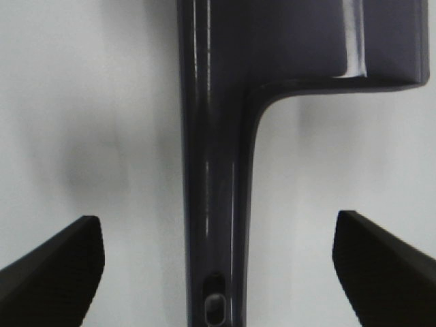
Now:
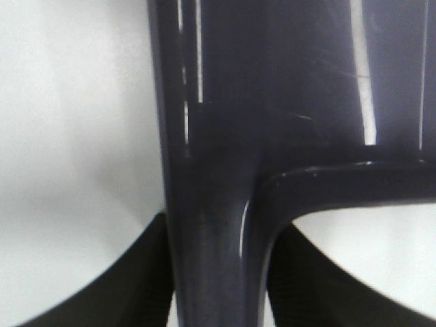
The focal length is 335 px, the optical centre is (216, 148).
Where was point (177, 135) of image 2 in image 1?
[188, 43]
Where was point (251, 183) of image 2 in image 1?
[242, 85]
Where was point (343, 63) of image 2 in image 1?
out of view
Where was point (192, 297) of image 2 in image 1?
[196, 182]
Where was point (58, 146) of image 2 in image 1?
[99, 51]
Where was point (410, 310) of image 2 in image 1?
on the gripper
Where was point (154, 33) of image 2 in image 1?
out of view
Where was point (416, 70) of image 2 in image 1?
out of view
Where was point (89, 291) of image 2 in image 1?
on the gripper
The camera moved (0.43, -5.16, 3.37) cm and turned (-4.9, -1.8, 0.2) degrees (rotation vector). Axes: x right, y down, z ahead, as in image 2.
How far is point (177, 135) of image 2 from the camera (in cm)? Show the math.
Match in image 1: (188, 43)
Lens distortion: small
Without the rotation = (188, 43) rotated by (4.9, 1.8, -0.2) degrees = (197, 11)
Disparity in y = 11 - 135 = -124 px
Pixels from centre = 11 - 148 = -137 px
Depth = (focal length · move down - pixels from centre · move ahead) / disparity = (335 · (-5.16) - (-137) · 3.37) / (-124) = (-1728.6 - (-461.69)) / (-124) = -1266.91 / (-124) = 10.2 cm
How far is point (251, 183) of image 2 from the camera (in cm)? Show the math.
Match in image 1: (242, 85)
Lens distortion: small
Without the rotation = (242, 85) rotated by (4.9, 1.8, -0.2) degrees = (253, 54)
Disparity in y = 54 - 183 = -129 px
Pixels from centre = 54 - 148 = -94 px
Depth = (focal length · move down - pixels from centre · move ahead) / disparity = (335 · (-5.16) - (-94) · 3.37) / (-129) = (-1728.6 - (-316.78)) / (-129) = -1411.82 / (-129) = 10.9 cm
